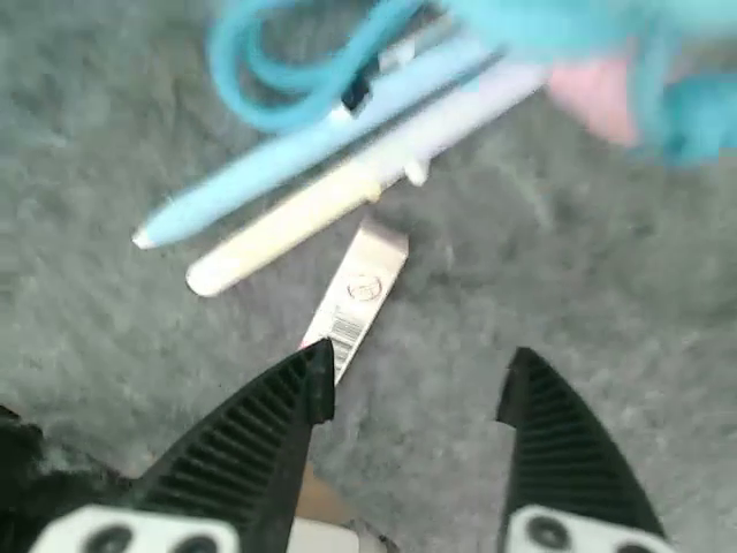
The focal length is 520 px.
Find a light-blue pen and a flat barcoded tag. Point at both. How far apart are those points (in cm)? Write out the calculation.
Light-blue pen: pixel (312, 150), depth ≈ 14.9 cm
Flat barcoded tag: pixel (351, 298), depth ≈ 16.5 cm
Gap in the image plane ≈ 4.5 cm
Depth gap = 16.5 − 14.9 = 1.6 cm
Distance = √(gap in the image plane² + depth gap²) = √(4.5² + 1.6²) = 4.8 cm
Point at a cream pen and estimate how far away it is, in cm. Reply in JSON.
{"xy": [281, 237], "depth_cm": 15.7}
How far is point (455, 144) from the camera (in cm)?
15.3
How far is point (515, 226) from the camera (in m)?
0.163
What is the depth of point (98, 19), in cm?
14.1
